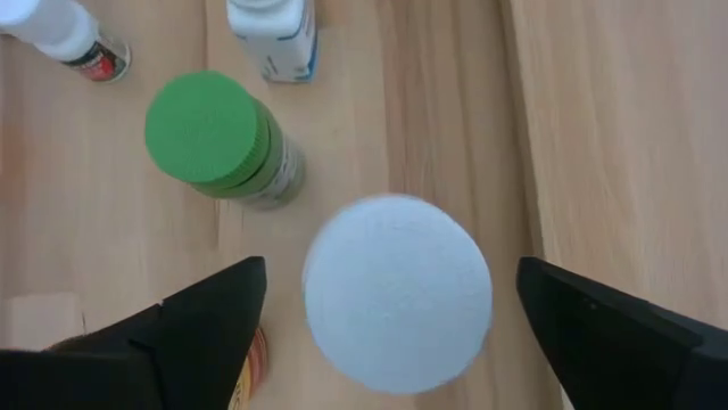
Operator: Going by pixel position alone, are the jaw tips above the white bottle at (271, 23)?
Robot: No.
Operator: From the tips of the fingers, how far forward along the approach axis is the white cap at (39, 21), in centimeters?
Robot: 10.4 cm forward.
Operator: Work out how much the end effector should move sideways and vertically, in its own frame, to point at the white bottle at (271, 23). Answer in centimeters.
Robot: Go 5.4 cm to the left and 7.6 cm up.
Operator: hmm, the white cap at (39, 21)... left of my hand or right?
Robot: From what I can see, left.
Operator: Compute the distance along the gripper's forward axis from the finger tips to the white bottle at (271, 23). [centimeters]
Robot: It's 9.9 cm.
